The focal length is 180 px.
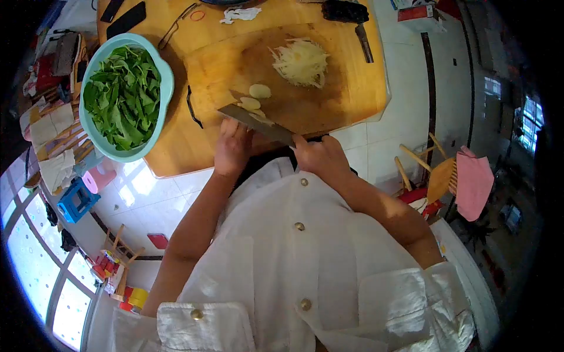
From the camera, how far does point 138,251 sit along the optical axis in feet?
5.242

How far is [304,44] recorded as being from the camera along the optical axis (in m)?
0.309

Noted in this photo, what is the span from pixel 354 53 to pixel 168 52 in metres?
0.467

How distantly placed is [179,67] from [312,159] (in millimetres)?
373

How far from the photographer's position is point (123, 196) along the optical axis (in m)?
2.126

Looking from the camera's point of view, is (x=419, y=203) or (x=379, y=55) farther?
(x=419, y=203)

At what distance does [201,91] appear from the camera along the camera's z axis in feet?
1.223

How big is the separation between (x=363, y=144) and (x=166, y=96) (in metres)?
1.378

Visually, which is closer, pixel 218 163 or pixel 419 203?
pixel 218 163

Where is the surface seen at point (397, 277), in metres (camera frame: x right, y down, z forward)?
(0.118, 0.101, 0.119)

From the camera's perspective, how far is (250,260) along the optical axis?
0.152m

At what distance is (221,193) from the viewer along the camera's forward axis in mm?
346

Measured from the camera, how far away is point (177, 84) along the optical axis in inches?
14.32

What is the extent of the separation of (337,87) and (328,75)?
3.6 centimetres

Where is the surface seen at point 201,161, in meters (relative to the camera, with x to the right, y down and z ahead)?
(-0.204, -0.031, 0.481)

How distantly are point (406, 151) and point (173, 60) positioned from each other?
1806 millimetres

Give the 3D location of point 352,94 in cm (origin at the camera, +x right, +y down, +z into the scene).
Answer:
(20.1, -19.9, 40.1)

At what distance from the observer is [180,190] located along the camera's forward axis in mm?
1350

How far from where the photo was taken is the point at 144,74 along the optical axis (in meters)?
0.271

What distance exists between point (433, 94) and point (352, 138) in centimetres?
106.7
